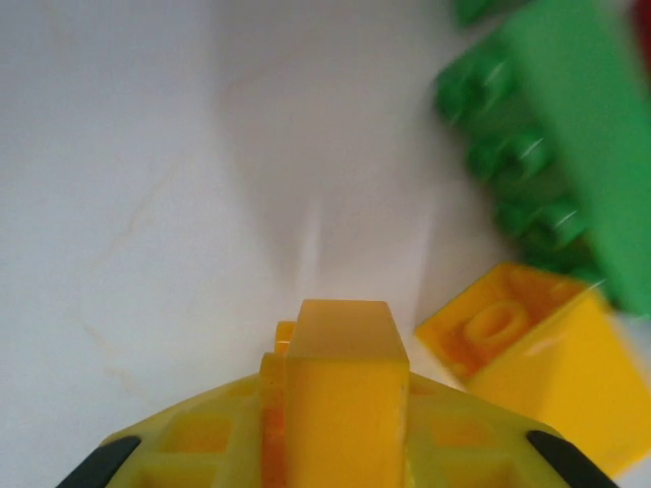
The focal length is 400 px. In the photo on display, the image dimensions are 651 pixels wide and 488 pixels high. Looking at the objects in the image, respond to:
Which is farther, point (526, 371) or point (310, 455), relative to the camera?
point (526, 371)

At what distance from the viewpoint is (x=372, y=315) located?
8.0 centimetres

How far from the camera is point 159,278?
3.83 inches

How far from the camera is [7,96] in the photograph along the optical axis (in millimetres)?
89

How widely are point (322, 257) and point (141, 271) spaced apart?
4.4 centimetres

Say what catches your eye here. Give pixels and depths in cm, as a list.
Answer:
- yellow brick (539, 366): 8.2 cm

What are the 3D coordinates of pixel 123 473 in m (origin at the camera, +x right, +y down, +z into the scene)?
(-0.028, 0.032, 0.055)

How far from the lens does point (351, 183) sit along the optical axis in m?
0.100

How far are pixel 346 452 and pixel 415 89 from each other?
0.082 m

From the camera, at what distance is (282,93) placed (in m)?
0.095

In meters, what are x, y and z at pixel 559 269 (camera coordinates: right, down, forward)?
(0.055, 0.006, 0.093)

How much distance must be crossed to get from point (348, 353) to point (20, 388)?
88mm

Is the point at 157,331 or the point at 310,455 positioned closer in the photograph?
the point at 310,455

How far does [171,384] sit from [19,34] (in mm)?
88

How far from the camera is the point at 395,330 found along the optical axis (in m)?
0.072

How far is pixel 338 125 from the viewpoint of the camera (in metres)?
0.097

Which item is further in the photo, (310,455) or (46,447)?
(46,447)

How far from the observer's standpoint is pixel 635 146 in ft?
0.243
